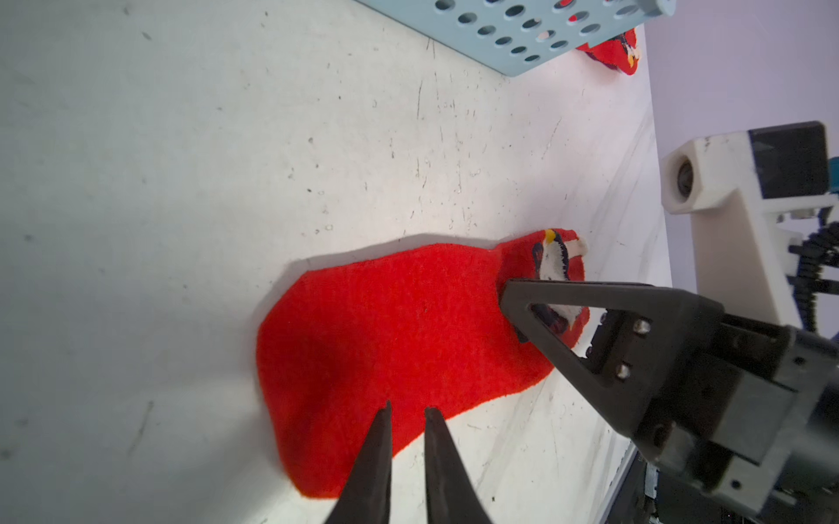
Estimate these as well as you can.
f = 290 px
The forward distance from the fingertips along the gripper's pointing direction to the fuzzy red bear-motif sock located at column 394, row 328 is four centimetres.
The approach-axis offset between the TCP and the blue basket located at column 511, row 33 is twelve centimetres.
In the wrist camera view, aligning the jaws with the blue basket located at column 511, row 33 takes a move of five centimetres right and twelve centimetres up.
